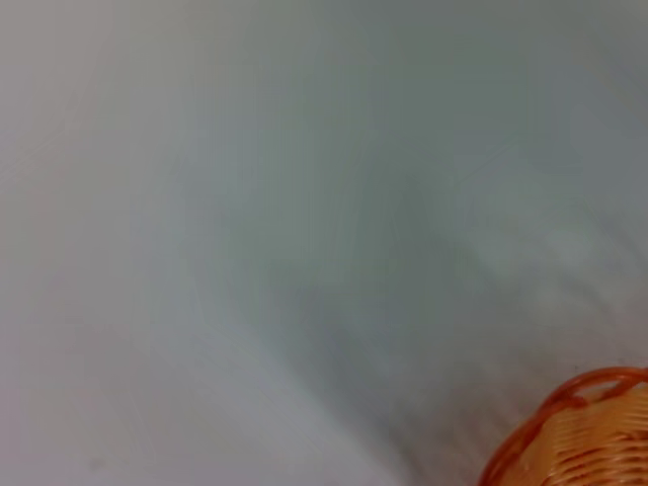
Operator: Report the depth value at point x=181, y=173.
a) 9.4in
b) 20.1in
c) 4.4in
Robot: a
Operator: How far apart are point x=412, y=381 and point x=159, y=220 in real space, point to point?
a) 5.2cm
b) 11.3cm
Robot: b
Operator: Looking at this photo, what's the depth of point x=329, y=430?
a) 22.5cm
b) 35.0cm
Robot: a
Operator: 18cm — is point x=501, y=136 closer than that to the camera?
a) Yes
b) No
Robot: b
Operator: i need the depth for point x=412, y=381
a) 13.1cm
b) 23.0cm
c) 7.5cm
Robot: b
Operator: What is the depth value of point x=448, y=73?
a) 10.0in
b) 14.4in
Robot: a
